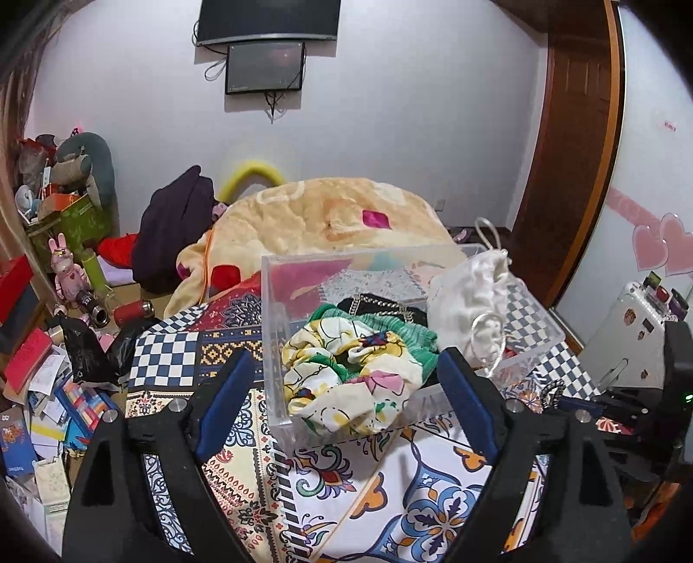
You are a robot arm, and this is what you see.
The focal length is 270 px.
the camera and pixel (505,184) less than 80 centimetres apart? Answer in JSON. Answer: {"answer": false}
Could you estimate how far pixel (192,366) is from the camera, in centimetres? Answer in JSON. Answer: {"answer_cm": 22.7}
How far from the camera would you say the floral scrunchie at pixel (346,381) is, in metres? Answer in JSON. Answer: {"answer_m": 0.131}
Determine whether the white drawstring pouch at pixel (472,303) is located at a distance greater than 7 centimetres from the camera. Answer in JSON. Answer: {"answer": true}
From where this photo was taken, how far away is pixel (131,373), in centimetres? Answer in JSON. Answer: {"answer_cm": 20.4}
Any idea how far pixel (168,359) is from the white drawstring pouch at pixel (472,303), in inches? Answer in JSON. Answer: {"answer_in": 11.5}
